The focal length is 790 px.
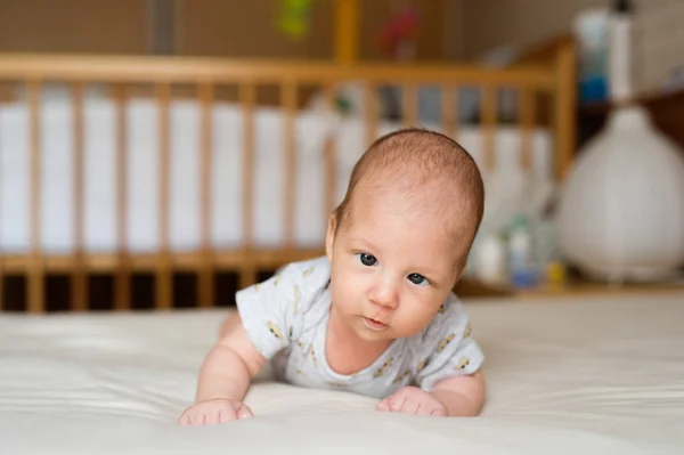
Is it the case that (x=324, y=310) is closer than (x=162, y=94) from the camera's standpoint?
Yes

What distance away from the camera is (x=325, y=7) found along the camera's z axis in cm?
488

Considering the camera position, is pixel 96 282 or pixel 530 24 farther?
pixel 530 24

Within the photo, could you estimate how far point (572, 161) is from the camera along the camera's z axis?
264 centimetres

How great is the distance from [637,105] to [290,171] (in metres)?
1.16

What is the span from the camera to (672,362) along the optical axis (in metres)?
0.94

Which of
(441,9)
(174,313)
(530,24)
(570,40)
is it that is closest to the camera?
(174,313)

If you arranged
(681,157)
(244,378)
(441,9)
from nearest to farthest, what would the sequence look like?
(244,378)
(681,157)
(441,9)

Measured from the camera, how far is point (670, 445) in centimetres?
60

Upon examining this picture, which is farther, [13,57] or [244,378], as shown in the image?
[13,57]

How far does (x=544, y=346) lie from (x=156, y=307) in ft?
7.05

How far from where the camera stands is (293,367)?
34.2 inches

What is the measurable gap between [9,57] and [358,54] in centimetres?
291

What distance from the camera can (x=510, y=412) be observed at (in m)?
0.76

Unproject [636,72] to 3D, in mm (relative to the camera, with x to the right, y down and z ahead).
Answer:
(1003, -528, 2676)

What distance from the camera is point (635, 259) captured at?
2098mm

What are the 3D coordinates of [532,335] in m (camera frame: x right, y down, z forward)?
(0.29, 0.16, 1.18)

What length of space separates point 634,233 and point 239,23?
3241mm

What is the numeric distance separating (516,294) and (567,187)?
43 cm

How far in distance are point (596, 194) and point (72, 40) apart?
3443mm

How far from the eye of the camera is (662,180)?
2.07 m

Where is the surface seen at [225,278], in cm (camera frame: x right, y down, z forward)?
(-46, 20, 310)

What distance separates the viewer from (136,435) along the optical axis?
604 millimetres
